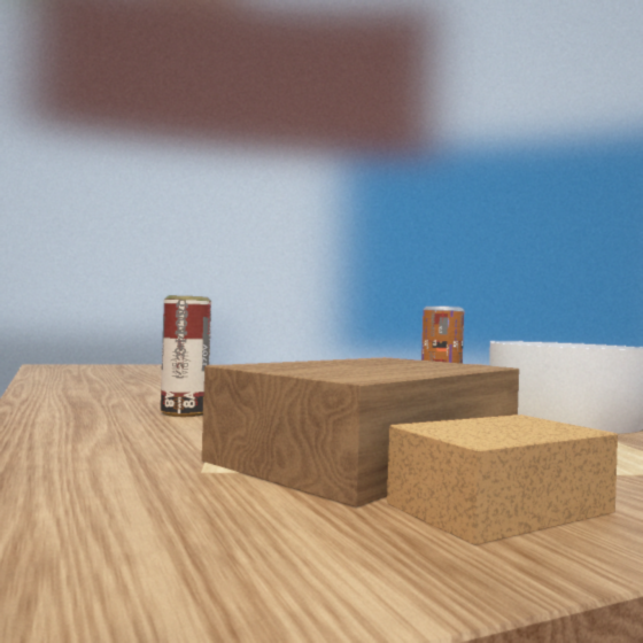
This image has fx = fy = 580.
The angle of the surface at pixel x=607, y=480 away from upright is 0°.
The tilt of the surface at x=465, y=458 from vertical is 0°.
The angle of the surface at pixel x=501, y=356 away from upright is 1°.
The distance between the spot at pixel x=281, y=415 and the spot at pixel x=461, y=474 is 132 millimetres.
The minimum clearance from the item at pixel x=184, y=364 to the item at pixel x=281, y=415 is 164 millimetres.
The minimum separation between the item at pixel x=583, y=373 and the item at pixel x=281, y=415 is 117 millimetres.
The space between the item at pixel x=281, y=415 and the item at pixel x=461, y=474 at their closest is 8 millimetres.
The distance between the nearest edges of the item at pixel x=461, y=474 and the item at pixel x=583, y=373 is 233 millimetres.
